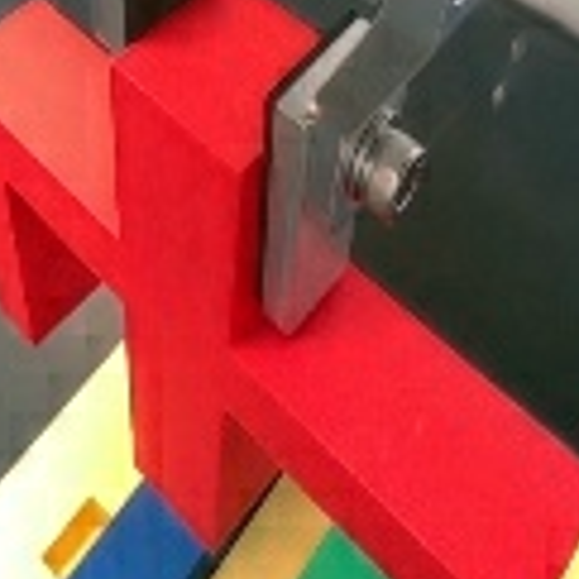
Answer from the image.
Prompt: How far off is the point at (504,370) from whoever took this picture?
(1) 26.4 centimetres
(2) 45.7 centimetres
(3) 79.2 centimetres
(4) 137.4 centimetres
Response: 2

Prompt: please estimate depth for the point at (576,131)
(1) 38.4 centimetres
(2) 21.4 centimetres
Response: 1

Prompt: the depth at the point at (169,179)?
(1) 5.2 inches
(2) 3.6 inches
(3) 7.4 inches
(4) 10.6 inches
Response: 1

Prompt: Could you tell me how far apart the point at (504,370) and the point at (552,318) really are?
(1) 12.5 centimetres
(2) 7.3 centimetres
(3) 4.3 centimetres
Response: 3

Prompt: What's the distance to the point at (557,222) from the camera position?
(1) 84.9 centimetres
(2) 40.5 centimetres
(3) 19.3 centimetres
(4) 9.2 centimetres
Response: 2

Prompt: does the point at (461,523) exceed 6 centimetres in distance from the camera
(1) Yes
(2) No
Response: 1

